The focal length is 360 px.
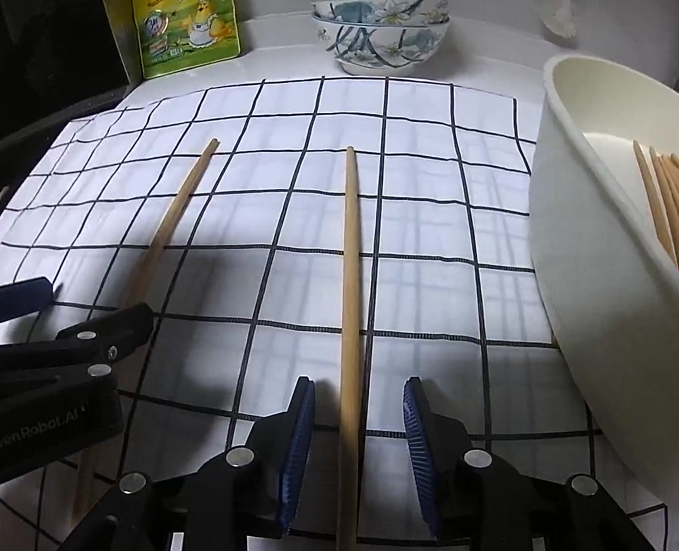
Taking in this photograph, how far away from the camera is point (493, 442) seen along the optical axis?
11.0 centimetres

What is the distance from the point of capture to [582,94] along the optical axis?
16.2cm

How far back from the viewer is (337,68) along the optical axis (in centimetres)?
29.6

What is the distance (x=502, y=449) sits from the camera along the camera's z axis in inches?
4.27

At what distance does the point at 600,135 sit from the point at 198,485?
286 mm

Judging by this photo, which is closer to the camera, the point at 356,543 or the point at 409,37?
the point at 356,543

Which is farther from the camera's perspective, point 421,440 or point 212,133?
point 212,133

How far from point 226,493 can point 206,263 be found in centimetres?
12.0

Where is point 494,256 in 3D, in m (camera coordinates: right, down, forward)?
(0.073, -0.010, 0.158)

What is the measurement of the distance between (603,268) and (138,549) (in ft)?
0.427

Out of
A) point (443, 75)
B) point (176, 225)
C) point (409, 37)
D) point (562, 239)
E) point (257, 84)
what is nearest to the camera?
point (562, 239)

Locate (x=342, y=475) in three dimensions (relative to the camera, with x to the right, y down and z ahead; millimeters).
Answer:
(0, 67, 107)

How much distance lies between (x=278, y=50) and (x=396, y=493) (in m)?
0.415

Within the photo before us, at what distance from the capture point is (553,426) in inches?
4.38

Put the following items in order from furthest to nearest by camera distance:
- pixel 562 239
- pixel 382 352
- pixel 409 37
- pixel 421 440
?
1. pixel 409 37
2. pixel 382 352
3. pixel 562 239
4. pixel 421 440

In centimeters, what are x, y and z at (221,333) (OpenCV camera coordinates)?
(-4.9, 2.3, 14.1)

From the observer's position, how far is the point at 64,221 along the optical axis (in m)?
0.194

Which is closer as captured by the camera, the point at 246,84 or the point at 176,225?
the point at 176,225

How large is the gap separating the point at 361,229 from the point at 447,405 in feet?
0.295

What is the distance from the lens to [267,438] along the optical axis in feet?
0.273

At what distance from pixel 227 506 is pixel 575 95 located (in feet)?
0.808

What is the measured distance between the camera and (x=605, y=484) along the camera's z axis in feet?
0.307

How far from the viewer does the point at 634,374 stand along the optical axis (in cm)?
7.4
